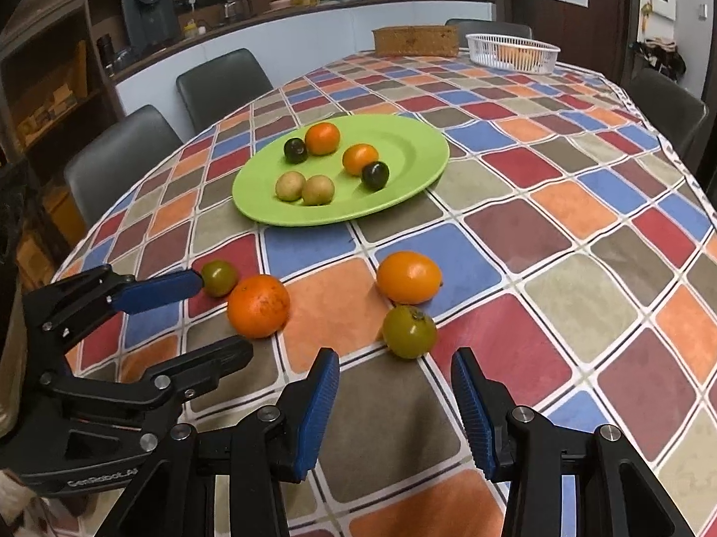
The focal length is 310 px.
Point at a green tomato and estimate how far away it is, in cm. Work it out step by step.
Pixel: (408, 330)
Endpoints: (385, 317), (431, 348)
Size in the image = √((431 - 385)² + (348 - 317)²) = 55 px
True size ≈ 2.9 cm
Distance from the camera = focal length · true size / size in the image = 310 · 2.9 / 55 = 16.3 cm
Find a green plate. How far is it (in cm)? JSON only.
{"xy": [411, 147], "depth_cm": 30.4}
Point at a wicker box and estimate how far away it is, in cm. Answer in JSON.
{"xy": [394, 40], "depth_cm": 74.1}
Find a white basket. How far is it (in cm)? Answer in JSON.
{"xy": [500, 51], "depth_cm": 56.7}
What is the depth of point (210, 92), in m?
0.819
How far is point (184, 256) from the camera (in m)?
0.241
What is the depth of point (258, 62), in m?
0.943
